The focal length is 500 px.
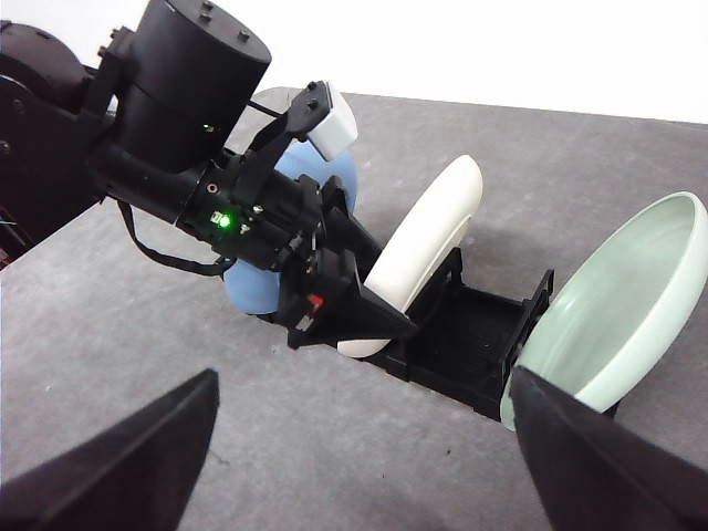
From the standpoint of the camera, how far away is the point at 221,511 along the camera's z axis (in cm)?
41.3

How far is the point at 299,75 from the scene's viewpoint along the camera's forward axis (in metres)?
1.005

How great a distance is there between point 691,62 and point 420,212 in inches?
18.59

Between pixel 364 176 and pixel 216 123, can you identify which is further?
pixel 364 176

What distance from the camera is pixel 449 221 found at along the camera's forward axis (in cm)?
33.6

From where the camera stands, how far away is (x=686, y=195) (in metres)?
0.333

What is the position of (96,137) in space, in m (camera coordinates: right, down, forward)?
(-0.143, -0.068, 0.270)

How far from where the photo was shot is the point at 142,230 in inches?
30.48

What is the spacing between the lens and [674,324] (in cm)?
26.4

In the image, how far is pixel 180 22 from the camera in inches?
9.19

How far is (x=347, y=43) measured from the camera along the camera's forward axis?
0.880 m

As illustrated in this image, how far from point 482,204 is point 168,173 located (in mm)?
421

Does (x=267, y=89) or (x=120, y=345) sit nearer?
(x=120, y=345)

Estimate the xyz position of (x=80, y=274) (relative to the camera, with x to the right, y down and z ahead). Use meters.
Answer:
(-0.409, 0.016, 0.726)

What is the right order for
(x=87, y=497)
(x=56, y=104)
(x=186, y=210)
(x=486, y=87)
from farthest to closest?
(x=486, y=87), (x=186, y=210), (x=56, y=104), (x=87, y=497)

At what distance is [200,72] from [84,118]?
0.070 meters

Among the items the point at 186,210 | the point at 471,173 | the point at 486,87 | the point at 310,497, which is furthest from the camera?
the point at 486,87

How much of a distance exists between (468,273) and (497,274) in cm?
3.0

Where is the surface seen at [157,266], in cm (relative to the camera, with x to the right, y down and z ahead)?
(-28.5, 0.3, 69.6)

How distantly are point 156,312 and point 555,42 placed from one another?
2.045 feet

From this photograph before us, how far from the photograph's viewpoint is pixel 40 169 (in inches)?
10.91

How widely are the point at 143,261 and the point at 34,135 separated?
0.472m

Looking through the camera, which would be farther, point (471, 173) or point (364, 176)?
point (364, 176)
